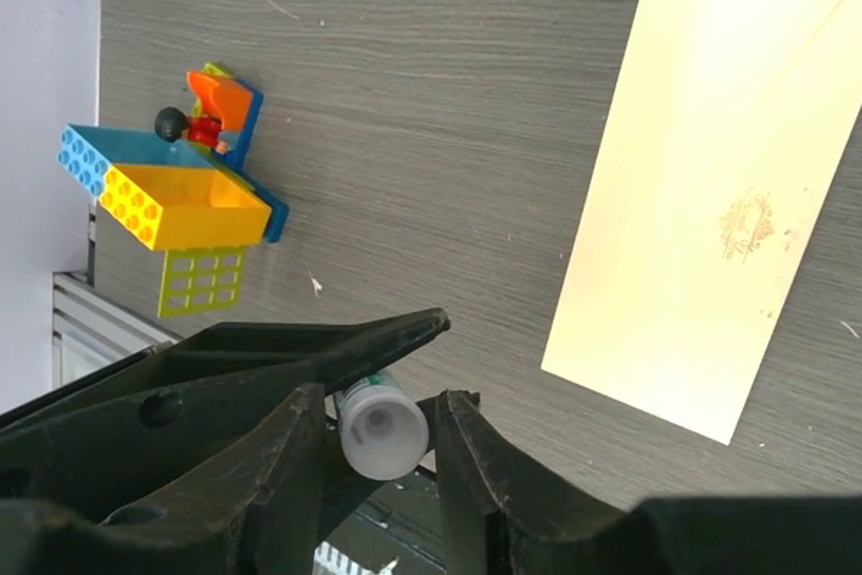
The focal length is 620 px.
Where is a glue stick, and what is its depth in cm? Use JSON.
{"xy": [382, 421], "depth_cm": 14.2}
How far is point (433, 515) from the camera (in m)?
0.448
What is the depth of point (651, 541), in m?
0.034
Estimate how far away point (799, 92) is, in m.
0.281
